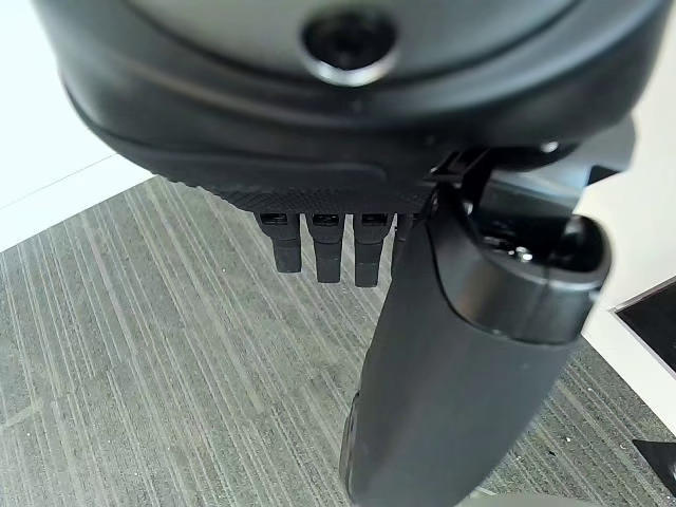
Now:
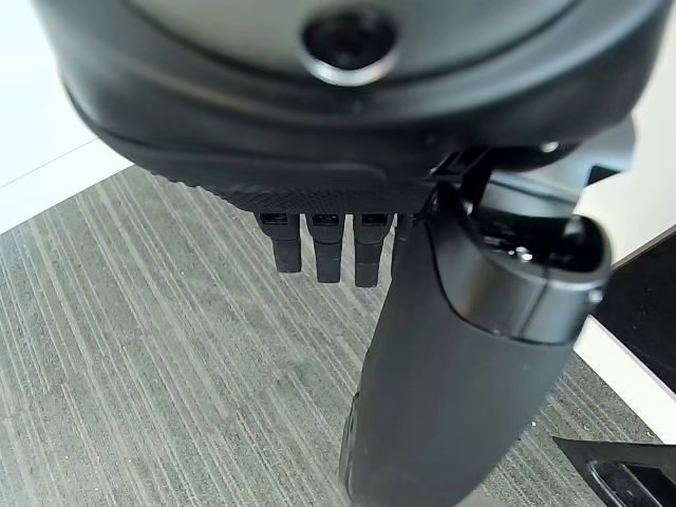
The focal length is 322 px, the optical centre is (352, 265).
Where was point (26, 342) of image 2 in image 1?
[75, 329]
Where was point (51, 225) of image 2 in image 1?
[101, 219]
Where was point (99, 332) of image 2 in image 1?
[144, 323]
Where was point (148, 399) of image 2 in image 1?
[188, 390]
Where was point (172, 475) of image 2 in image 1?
[208, 465]
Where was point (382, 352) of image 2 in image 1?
on the gripper
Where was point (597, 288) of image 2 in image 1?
on the gripper
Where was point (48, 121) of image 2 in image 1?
hidden
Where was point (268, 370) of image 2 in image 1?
[303, 368]
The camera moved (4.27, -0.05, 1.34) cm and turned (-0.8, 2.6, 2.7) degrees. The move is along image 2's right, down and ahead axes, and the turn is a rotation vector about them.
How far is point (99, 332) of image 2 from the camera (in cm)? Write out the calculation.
Same point in image 1: (144, 323)
Lens distortion: small
With the camera's turn undone = (144, 323) rotated by (0.8, -2.6, -2.7) degrees = (126, 330)
Shift in x = 126 - 99 = 27 px
Pixels from centre = 126 - 352 = -226 px
Depth = (focal length * move right - pixels from centre * move ahead) / shift = (322 * 4.27 - (-226) * 1.34) / 27 = (1374.94 - (-302.84)) / 27 = 1677.78 / 27 = 62.1 cm
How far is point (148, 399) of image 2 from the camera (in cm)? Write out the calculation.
Same point in image 1: (188, 390)
Lens distortion: small
With the camera's turn undone = (188, 390) rotated by (0.8, -2.6, -2.7) degrees = (176, 396)
Shift in x = 176 - 148 = 28 px
Pixels from centre = 176 - 352 = -176 px
Depth = (focal length * move right - pixels from centre * move ahead) / shift = (322 * 4.27 - (-176) * 1.34) / 28 = (1374.94 - (-235.84)) / 28 = 1610.78 / 28 = 57.5 cm
